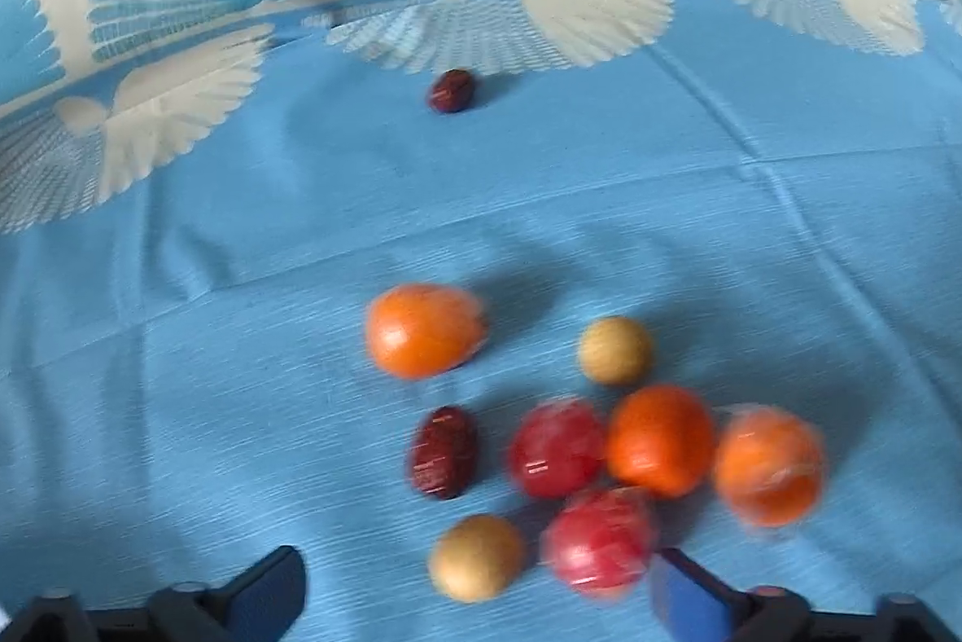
With zero at the image's left edge, would a horizontal ruler reading at the small orange fruit near x=771, y=470 exceed one at the dark red fruit near x=446, y=444? -> yes
If a robot told to pick up whichever of the small orange fruit near x=771, y=470 or the small tan round fruit near x=478, y=558 is on the right grabbed the wrong one, which did it grab? -> the small tan round fruit
